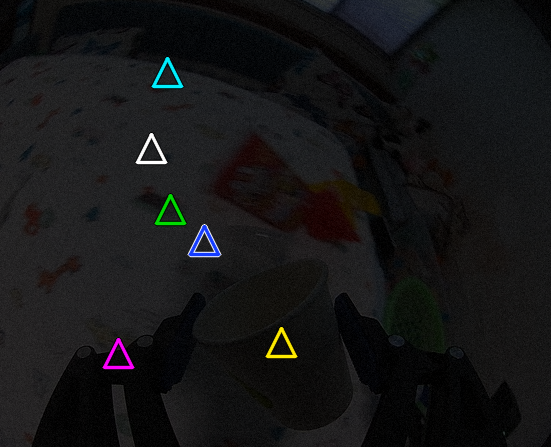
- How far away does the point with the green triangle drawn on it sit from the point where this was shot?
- 8.5 in
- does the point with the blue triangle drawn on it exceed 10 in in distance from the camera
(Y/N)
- N
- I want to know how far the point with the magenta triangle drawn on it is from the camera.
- 2.4 in
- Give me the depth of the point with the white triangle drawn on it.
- 9.4 in
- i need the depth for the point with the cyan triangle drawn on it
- 13.3 in
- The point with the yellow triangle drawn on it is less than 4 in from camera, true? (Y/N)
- Y
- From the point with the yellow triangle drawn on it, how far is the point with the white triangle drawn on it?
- 10.4 in
